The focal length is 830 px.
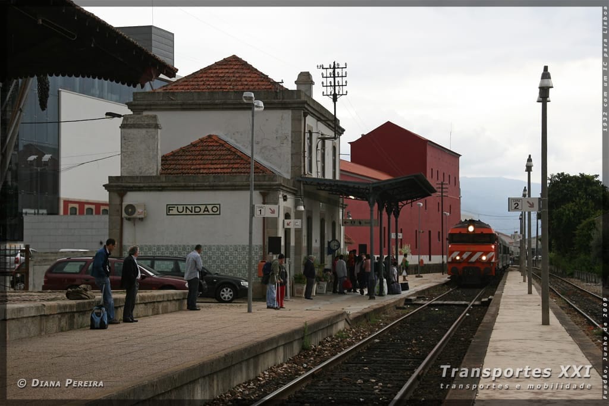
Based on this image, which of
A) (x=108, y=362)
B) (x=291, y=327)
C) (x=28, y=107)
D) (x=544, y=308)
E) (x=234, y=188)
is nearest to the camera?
(x=108, y=362)

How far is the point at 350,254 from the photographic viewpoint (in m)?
36.5

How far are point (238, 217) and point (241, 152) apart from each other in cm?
328

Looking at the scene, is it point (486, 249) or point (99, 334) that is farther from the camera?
point (486, 249)

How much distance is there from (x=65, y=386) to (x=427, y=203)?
69875mm

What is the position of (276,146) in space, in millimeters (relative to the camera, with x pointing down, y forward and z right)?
(-2200, 32156, -1100)

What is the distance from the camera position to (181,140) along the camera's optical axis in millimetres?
32844

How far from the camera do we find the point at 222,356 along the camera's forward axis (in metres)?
11.3

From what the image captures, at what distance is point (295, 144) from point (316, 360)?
56.9 ft

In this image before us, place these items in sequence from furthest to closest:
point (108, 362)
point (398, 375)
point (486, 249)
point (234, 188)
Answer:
1. point (486, 249)
2. point (234, 188)
3. point (398, 375)
4. point (108, 362)

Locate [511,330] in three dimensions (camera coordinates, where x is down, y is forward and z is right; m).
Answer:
(2.79, 18.03, 4.53)

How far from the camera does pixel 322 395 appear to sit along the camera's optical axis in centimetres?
1148

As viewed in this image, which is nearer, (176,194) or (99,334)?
(99,334)

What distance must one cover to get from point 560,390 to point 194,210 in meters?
20.4

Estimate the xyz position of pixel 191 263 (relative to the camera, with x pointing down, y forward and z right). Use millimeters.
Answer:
(1520, 20688, -2823)

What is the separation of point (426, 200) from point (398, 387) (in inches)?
2560

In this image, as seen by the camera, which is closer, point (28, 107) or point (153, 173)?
point (153, 173)

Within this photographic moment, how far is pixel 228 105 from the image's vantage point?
32.4m

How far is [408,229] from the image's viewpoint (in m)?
72.3

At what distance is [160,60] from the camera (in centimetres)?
868

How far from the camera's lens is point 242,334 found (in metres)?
14.7

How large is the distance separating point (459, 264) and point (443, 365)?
30.0 metres

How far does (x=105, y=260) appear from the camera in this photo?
1513 centimetres
